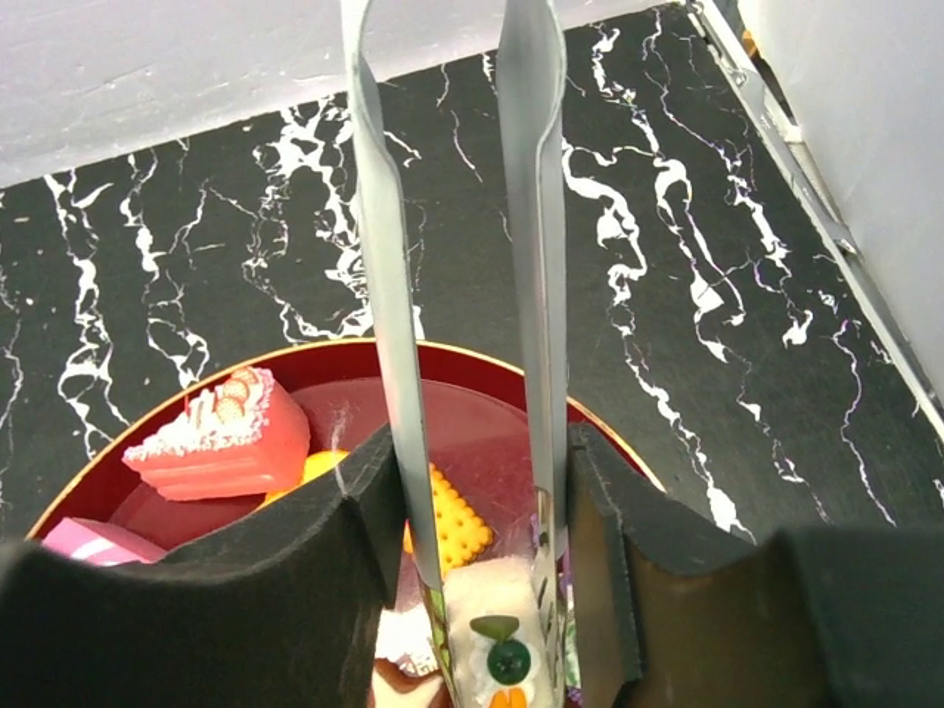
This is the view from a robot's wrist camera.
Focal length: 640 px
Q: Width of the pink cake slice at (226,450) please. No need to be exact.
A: My estimate is 5 cm.
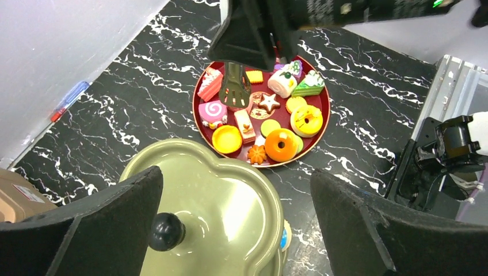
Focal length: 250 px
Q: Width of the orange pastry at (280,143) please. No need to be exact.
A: My estimate is 7 cm.
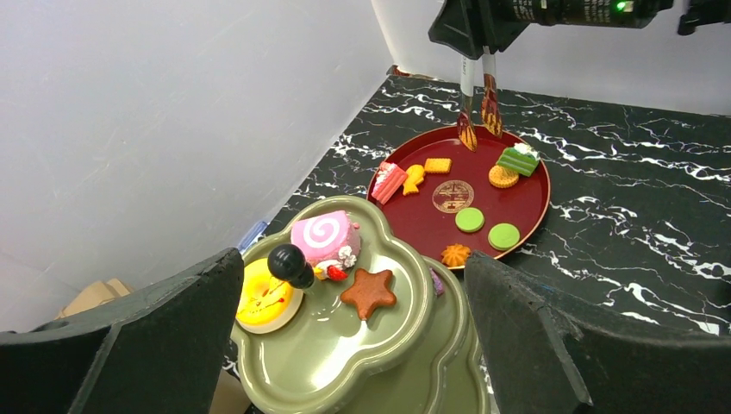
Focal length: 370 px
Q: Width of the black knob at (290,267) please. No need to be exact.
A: My estimate is 3 cm.
